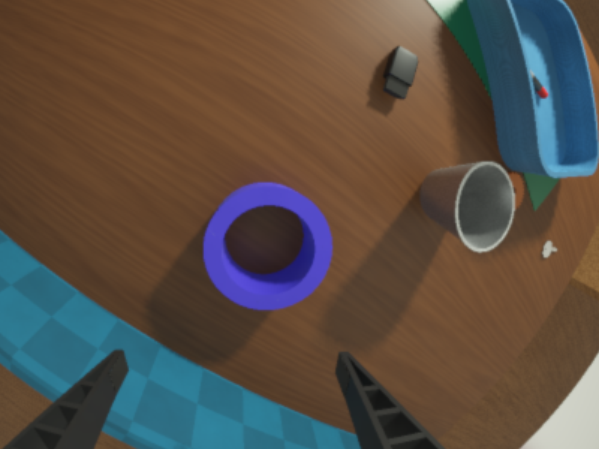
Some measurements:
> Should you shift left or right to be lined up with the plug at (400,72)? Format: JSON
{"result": "right"}
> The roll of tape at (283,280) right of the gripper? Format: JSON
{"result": true}
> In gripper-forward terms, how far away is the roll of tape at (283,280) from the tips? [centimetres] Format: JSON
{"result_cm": 14.5}
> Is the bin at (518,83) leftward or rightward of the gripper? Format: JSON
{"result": "right"}
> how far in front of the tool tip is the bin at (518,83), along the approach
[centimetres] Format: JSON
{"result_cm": 12.9}
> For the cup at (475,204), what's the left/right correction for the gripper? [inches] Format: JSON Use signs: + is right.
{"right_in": 9.7}
